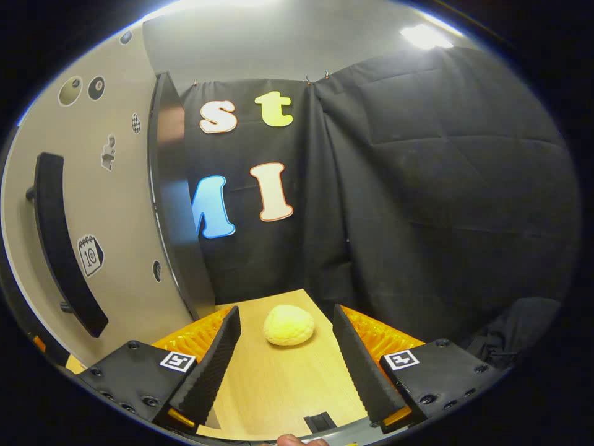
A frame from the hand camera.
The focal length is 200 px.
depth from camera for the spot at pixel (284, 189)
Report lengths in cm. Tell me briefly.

93.3 centimeters from the camera.

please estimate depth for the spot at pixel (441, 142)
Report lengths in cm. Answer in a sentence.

The camera is 49.7 centimeters from the spot at pixel (441, 142).

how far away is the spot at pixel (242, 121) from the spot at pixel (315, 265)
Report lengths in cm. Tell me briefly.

89.4 centimeters or so.

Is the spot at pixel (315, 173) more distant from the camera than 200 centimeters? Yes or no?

no

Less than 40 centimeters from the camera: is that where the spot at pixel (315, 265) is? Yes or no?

no

